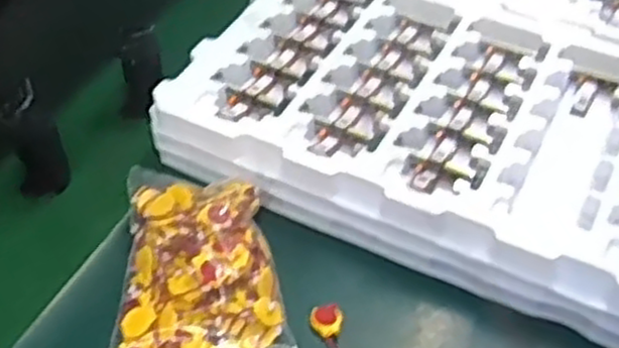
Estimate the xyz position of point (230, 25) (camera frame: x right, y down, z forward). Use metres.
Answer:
(-0.065, -0.122, 0.625)

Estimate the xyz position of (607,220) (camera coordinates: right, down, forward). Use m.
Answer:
(0.196, 0.030, 0.484)

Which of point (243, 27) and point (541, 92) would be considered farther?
point (243, 27)

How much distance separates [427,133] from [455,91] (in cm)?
5.8

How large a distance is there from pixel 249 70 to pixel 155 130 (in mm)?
89

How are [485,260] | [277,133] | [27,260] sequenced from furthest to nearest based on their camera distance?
[27,260] → [277,133] → [485,260]

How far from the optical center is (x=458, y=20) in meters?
0.632

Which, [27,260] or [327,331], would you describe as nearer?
[327,331]

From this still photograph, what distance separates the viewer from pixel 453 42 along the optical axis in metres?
0.617

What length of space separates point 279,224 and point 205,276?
9.7 cm

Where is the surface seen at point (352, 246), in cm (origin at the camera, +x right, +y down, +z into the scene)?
(3.1, 5.3, 54.4)

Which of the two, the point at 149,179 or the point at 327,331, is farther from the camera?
the point at 149,179

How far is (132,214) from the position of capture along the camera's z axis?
1.747 ft

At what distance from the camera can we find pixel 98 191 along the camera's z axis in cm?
62.6

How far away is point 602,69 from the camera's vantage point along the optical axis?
0.599 metres

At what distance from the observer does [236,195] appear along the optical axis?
0.522 meters

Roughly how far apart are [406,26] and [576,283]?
284 mm

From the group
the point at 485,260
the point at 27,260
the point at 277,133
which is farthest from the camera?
the point at 27,260

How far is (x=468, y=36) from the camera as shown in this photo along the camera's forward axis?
621mm

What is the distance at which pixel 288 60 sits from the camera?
0.619 meters

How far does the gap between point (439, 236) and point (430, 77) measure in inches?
5.80

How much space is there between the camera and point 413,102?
55.9 cm

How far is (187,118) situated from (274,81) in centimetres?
8.2
